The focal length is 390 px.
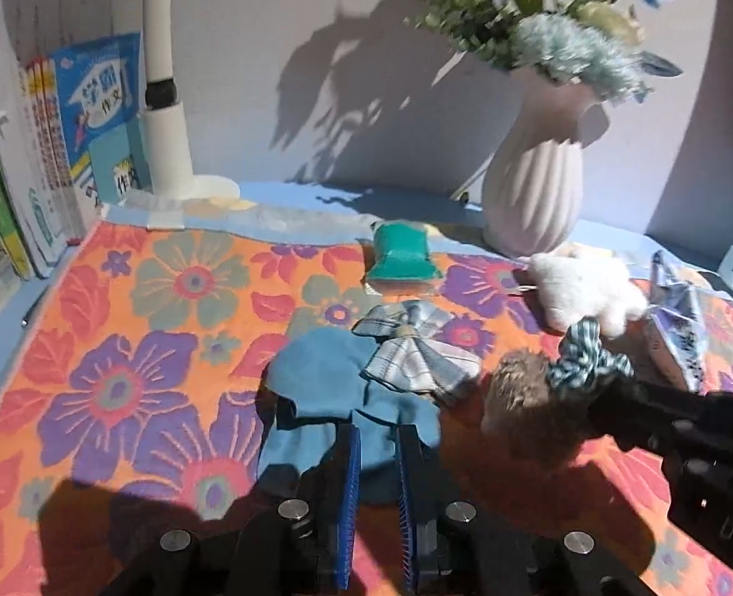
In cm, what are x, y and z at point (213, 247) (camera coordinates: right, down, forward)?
(-12.4, -4.3, 29.4)

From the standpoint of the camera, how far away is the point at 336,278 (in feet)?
0.912

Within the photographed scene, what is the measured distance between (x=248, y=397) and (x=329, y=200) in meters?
0.264

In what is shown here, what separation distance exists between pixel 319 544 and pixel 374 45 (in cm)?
41.4

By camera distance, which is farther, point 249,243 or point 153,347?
point 249,243

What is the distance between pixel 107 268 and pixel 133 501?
0.187 m

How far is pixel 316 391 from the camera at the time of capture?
0.172 meters

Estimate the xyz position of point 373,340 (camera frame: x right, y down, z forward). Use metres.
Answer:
(0.004, 0.023, 0.213)

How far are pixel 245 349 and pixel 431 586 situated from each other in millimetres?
186

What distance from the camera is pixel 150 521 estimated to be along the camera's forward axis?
0.439 ft

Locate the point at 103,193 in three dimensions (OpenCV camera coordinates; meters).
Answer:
(-0.286, -0.121, 0.339)

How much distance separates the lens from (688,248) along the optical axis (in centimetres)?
43.6

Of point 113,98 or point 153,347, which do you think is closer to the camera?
point 153,347

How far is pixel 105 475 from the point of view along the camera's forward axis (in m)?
0.147

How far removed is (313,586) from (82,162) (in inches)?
16.17

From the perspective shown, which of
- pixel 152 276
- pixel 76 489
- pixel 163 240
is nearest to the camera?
pixel 76 489

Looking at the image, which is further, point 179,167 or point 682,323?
point 179,167

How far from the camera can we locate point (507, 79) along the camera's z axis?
0.346m

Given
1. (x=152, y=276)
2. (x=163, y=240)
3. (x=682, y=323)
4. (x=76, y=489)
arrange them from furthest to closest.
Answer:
(x=163, y=240) → (x=152, y=276) → (x=682, y=323) → (x=76, y=489)

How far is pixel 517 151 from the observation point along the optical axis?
28.0 centimetres

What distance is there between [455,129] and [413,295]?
0.754 feet

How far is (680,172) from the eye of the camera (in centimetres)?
37.0

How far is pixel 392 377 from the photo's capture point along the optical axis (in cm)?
18.8
